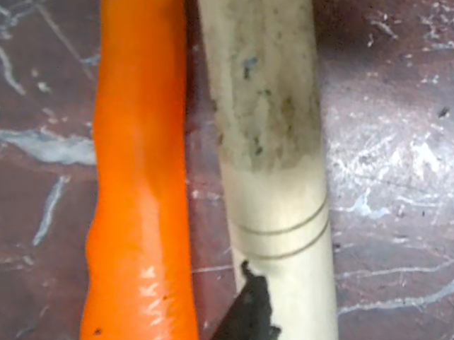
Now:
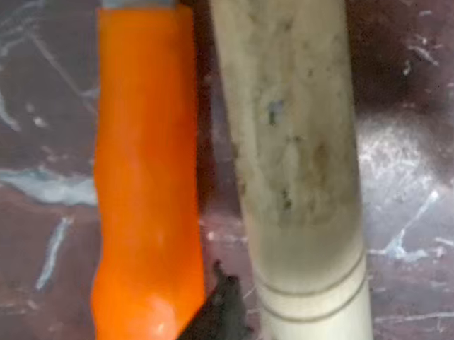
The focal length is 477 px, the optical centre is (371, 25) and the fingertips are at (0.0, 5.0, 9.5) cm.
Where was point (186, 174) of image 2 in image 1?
[175, 133]
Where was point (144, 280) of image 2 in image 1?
[136, 226]
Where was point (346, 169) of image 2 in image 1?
[310, 122]
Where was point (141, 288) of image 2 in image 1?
[133, 233]
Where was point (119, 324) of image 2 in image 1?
[112, 266]
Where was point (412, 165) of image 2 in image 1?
[376, 129]
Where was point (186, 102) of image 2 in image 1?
[177, 66]
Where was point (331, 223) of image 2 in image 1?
[297, 169]
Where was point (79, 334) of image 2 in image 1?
[71, 289]
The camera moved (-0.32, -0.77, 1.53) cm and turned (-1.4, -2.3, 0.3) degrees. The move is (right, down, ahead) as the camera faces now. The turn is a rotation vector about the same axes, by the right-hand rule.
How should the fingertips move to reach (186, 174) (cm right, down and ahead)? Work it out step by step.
Match in image 1: (175, 133)
Lens distortion: small
Corrected for the turn = (175, 133) rotated by (1.4, 2.3, -0.3) degrees = (198, 120)
Disparity in y = 120 - 174 = -54 px
Pixels from centre = 120 - 25 = 95 px
Depth = (focal length * move down - pixels from centre * move ahead) / disparity = (477 * (-0.77) - 95 * 1.53) / (-54) = (-367.29 - 145.35) / (-54) = -512.64 / (-54) = 9.5 cm
Right of the camera ~ -3.7 cm
Down from the camera ~ 2.8 cm
Offset = (right, down, depth) - fingertips = (-3.7, 2.8, 9.5) - (0.0, 5.0, 9.5) = (-3.7, -2.2, 0.0) cm
If I closed now, would that point be between the fingertips? no
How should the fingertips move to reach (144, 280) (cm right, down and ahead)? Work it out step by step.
Match in image 1: (136, 226)
Lens distortion: small
Corrected for the turn = (136, 226) rotated by (1.4, 2.3, -0.3) degrees = (162, 210)
Disparity in y = 210 - 280 = -70 px
Pixels from centre = 210 - 25 = 185 px
Depth = (focal length * move down - pixels from centre * move ahead) / disparity = (477 * (-0.77) - 185 * 1.53) / (-70) = (-367.29 - 283.05) / (-70) = -650.34 / (-70) = 9.3 cm
Right of the camera ~ -4.4 cm
Down from the camera ~ 4.7 cm
Offset = (right, down, depth) - fingertips = (-4.4, 4.7, 9.3) - (0.0, 5.0, 9.5) = (-4.4, -0.3, -0.2) cm
If I closed now, would that point be between the fingertips? maybe
